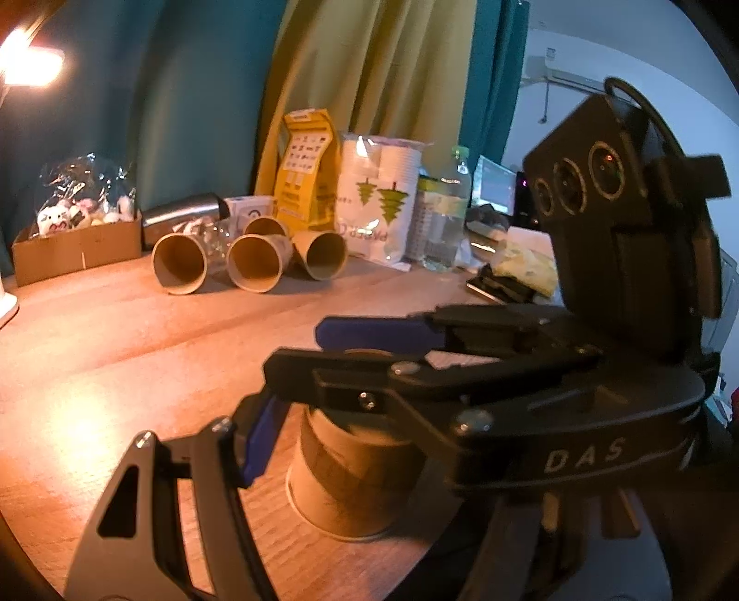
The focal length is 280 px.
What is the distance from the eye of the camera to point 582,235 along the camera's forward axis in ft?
0.28

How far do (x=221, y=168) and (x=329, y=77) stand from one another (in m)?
0.33

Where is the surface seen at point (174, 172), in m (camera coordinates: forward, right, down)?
(0.397, -0.357, -0.237)

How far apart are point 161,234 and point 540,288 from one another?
660mm

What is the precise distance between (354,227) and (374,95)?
442 millimetres

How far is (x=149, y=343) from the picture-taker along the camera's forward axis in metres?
0.20

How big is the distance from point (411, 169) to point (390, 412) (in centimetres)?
46.2

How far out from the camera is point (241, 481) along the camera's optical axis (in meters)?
0.06

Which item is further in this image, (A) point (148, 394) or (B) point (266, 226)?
(B) point (266, 226)

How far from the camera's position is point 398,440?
81 millimetres

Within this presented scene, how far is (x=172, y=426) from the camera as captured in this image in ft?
0.46

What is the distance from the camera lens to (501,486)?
41mm

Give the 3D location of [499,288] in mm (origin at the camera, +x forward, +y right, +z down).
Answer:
(445, 223, -21)

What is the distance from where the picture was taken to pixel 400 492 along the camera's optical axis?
94mm

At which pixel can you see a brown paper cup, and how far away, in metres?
(344, 481), 0.089 metres

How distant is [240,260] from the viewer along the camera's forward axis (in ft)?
1.12

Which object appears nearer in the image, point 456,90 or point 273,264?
point 273,264

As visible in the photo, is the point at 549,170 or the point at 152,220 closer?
the point at 549,170
